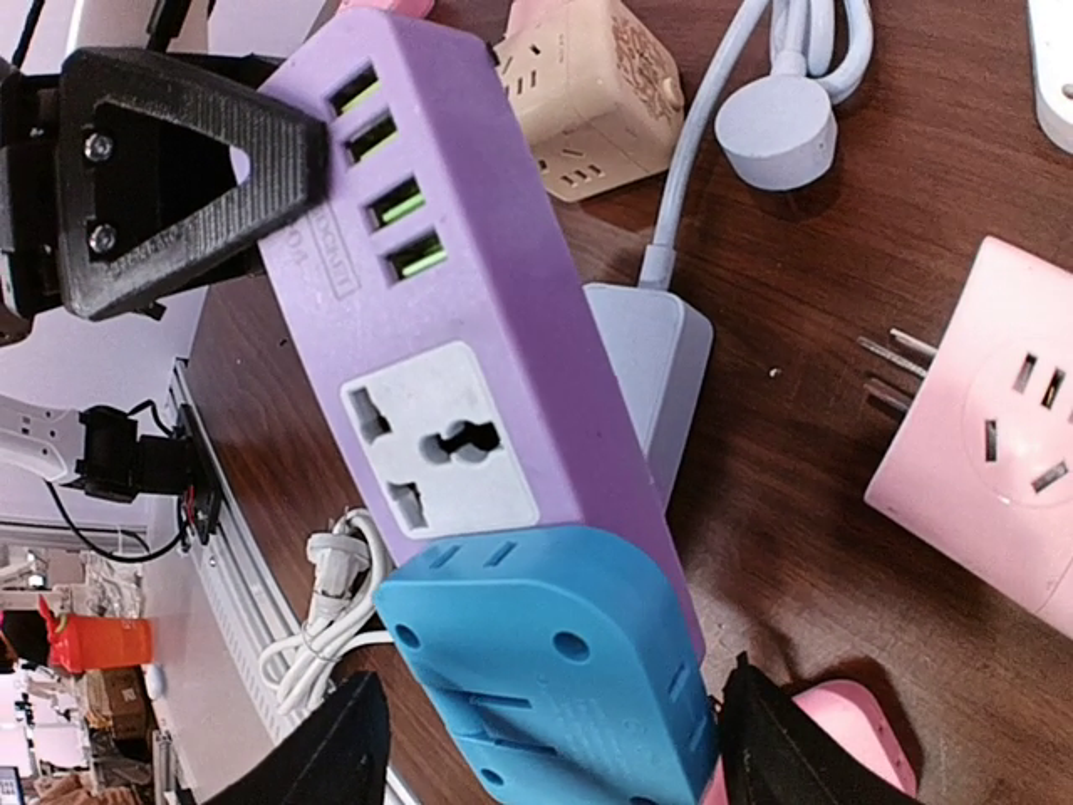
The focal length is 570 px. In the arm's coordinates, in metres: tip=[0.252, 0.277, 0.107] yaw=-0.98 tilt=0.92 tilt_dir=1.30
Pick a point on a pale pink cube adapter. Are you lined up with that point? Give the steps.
Pale pink cube adapter: at (974, 477)
Going straight down, the gripper lands at: (554, 703)
Gap right in the picture ≈ 0.071 m
Gap up in the picture ≈ 0.036 m
Picture right, in the arm's axes = (cos(yaw), sin(yaw)) = (cos(-0.98), sin(-0.98)) = (0.557, -0.830)
Picture up, in the arm's axes = (-sin(yaw), cos(yaw)) = (0.830, 0.557)
Move = gap right · picture right + gap up · picture up = 0.071 · (0.557, -0.830) + 0.036 · (0.830, 0.557) = (0.069, -0.039) m
Goal = tip + move = (0.252, 0.277) + (0.069, -0.039) = (0.321, 0.238) m
Length of the move = √(0.069² + (-0.039)²) = 0.079 m
Lined up (within 0.02 m)? 0.079 ≥ 0.02, so no
